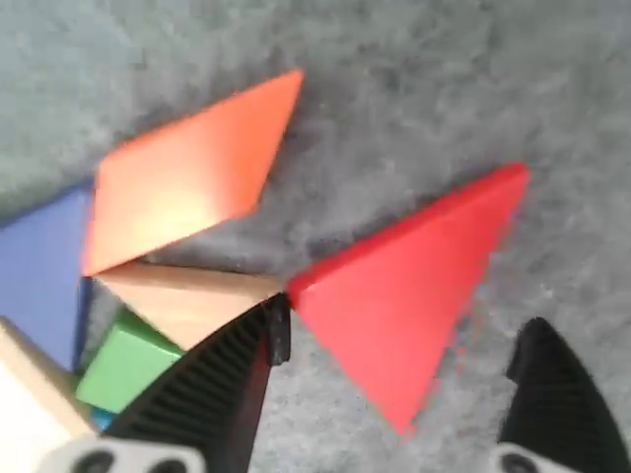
- What's the distance between the red triangle located at (414, 296) and the surface at (497, 136)?
(A) 45 mm
(B) 86 mm
- (A)
- If I'm looking through this camera, how far away is the surface at (482, 157)?
(A) 57 mm
(B) 203 mm
(C) 107 mm
- (C)
- From where this photo was taken, how far away is the red triangle located at (414, 296)?
(A) 74 mm
(B) 120 mm
(C) 45 mm
(D) 194 mm
- (B)
- does the surface at (330, 55) sit further than 200 mm away from the lens
(A) Yes
(B) No
- (B)
- depth of the surface at (284, 183)
(A) 58 mm
(B) 113 mm
- (B)
